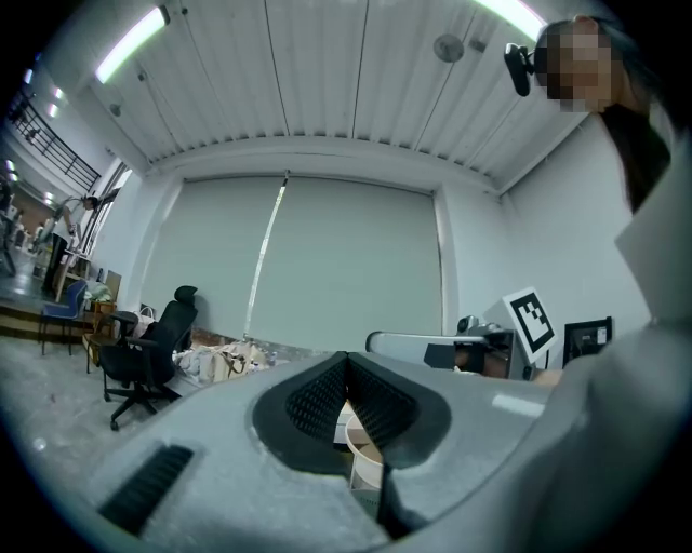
the spot at pixel x=391, y=181 to the spot at pixel x=418, y=151 dist (m):
0.5
the spot at pixel x=334, y=336 to the spot at pixel x=231, y=361 dist (m):
0.9
the spot at pixel x=216, y=241 to the spot at pixel x=289, y=225 dist (m):
0.8
the spot at pixel x=216, y=241 depth (m):
1.5
